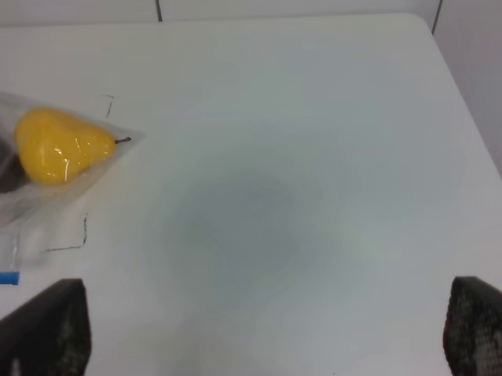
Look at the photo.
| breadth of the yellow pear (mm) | 76 |
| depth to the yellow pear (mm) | 469 |
